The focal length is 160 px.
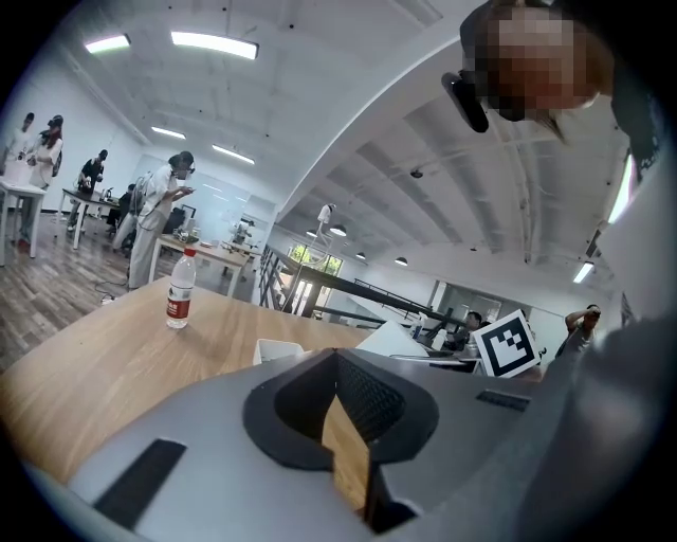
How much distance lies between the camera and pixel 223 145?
11.904 ft

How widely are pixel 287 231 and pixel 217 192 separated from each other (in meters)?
2.777

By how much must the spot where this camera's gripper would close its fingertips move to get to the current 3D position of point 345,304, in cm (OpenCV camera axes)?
(42.5, 146.5, 718.5)

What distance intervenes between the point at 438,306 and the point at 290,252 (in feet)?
19.409

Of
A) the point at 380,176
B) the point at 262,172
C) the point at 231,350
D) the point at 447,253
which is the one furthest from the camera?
the point at 447,253

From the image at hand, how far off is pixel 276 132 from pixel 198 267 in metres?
3.707

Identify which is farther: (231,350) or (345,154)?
(345,154)

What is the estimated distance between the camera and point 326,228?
21.200 ft

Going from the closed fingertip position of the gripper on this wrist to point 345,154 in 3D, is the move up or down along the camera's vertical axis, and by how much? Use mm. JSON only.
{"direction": "up", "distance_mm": 1196}

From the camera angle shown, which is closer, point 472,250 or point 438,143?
point 438,143

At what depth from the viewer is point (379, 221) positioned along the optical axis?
5685 millimetres

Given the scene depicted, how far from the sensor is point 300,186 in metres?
2.434

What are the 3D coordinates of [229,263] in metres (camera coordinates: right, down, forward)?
(-1.087, -0.088, 1.449)

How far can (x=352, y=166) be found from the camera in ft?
11.293

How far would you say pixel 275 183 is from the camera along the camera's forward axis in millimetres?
4591

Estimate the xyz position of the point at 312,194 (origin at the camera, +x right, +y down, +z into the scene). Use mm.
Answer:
(-828, -2743, 5299)

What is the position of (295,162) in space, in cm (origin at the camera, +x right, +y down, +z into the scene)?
(-118.1, -320.4, 408.2)

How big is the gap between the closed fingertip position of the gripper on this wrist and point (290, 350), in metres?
0.299

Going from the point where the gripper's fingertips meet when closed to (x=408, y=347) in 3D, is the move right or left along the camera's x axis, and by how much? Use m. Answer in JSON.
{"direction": "right", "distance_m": 0.103}

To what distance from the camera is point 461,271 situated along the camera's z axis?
15.487ft

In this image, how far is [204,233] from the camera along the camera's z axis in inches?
148.04

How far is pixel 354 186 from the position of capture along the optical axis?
166.40 inches

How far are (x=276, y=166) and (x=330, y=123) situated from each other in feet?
8.909

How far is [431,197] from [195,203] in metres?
6.403

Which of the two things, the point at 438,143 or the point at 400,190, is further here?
the point at 400,190

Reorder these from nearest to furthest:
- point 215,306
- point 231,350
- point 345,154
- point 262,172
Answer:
point 231,350 < point 215,306 < point 345,154 < point 262,172

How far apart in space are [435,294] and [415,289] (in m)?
0.799
